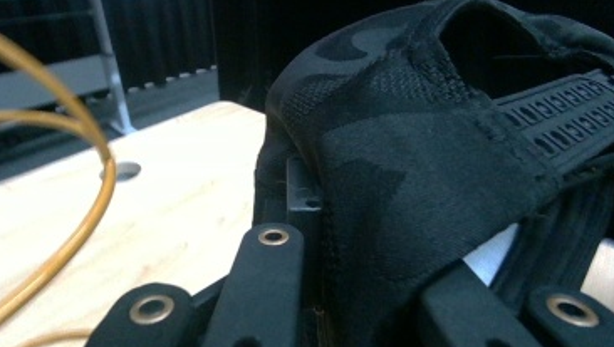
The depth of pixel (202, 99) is 219.7 centimetres.
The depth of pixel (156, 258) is 33.5 centimetres.
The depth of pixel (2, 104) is 137.3 centimetres.
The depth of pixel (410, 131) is 8.2 centimetres.
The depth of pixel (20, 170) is 150.0 centimetres.
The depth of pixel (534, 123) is 9.6 centimetres.
